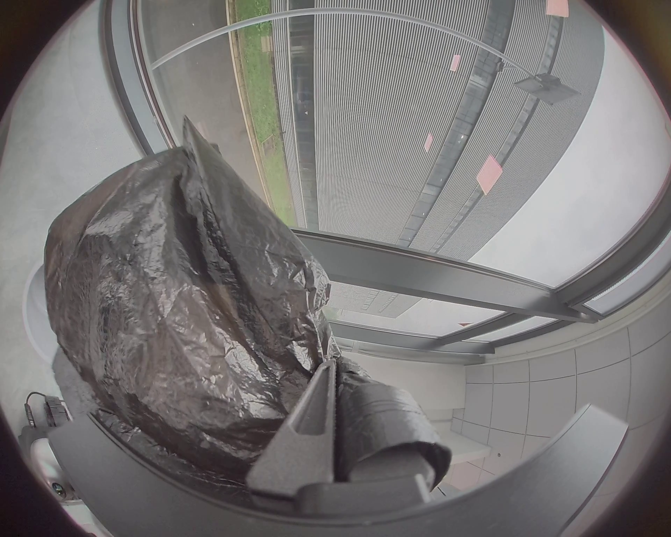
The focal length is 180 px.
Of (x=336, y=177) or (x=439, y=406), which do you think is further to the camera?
(x=439, y=406)

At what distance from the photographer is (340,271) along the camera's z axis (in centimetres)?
66.0

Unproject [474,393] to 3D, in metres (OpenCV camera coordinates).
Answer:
(2.217, 1.969, 2.081)

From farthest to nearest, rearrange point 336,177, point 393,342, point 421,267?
1. point 393,342
2. point 421,267
3. point 336,177

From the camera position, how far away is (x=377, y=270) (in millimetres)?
676

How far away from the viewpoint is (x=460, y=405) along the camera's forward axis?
2.19 metres

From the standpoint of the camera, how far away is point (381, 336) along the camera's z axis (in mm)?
1959

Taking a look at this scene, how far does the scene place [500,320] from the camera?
1086 millimetres

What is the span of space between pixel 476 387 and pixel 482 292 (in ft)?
9.03

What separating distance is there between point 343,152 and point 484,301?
81.8 centimetres

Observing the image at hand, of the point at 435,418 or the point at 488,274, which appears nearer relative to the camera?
the point at 488,274

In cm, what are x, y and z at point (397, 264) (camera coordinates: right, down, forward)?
(24.6, -2.1, 69.3)

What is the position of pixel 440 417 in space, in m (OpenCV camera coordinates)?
(1.781, 2.512, 2.262)

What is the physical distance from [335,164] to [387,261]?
0.40 m

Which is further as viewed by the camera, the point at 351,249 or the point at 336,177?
the point at 351,249

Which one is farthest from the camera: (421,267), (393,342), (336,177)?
(393,342)

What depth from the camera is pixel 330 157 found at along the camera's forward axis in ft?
1.57

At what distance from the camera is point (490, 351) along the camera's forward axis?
2.00 metres

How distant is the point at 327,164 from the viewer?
0.49 metres

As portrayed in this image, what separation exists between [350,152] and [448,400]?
137.01 inches

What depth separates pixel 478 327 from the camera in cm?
130.9

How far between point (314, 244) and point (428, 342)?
6.622 feet

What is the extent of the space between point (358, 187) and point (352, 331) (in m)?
1.70
